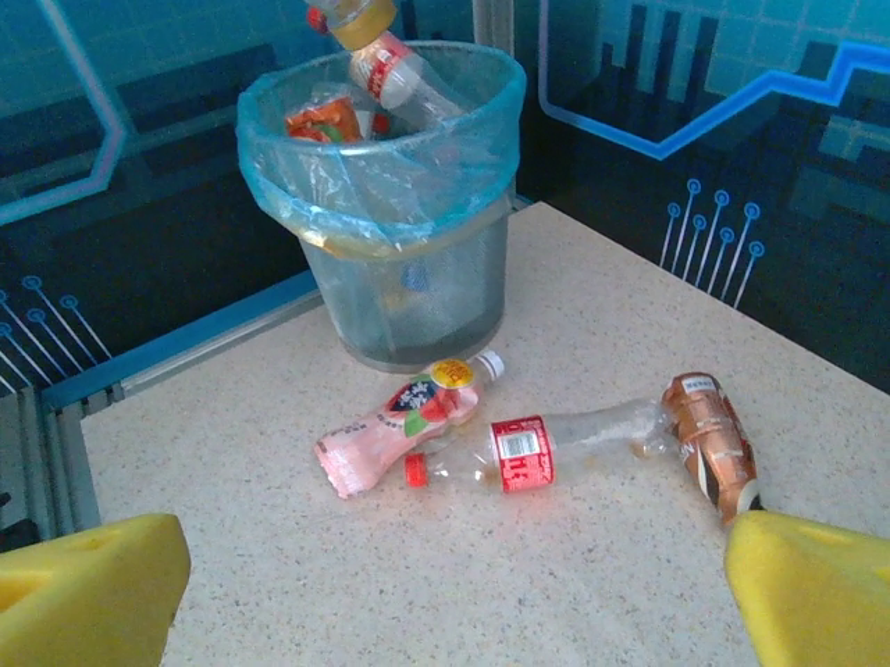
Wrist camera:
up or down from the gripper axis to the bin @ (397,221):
down
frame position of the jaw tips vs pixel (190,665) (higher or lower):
higher
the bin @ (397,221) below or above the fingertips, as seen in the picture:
above
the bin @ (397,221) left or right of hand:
left
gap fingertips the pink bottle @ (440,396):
42.3 cm
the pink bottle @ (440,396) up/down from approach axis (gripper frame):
20.5 cm down
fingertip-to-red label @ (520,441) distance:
38.6 cm
